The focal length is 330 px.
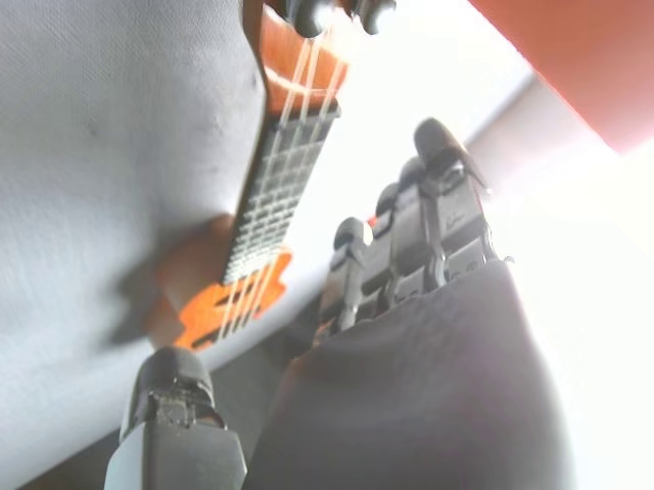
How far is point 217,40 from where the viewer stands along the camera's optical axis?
11.1cm

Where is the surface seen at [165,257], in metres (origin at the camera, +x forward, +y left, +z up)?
(0.193, 0.106, -0.002)

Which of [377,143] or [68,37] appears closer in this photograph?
[68,37]

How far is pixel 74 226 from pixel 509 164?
42.9 centimetres

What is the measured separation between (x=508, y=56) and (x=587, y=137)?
0.526 feet

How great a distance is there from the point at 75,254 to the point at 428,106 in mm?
239

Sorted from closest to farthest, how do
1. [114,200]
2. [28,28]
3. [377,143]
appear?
[28,28]
[114,200]
[377,143]

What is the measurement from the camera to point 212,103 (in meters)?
0.130

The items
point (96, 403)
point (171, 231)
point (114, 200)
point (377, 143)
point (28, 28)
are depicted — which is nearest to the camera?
point (28, 28)

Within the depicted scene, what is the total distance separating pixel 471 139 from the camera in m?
0.406

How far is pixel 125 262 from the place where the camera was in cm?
17.6

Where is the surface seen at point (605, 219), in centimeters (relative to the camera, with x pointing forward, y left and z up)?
(39.8, -31.4, 4.1)

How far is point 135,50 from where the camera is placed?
0.098m

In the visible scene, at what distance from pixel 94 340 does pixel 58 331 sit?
0.130ft

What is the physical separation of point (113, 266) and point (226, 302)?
2.59 inches

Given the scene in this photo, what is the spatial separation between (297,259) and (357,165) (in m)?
0.148

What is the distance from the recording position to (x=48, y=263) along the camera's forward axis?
5.63 inches

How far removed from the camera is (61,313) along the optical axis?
0.580ft

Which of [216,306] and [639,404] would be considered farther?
[639,404]

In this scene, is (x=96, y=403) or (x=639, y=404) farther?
(x=639, y=404)

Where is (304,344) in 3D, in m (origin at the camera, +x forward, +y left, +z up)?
(0.767, 0.097, -0.210)

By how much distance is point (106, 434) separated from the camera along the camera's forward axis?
1.662 ft

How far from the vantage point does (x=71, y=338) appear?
8.01 inches
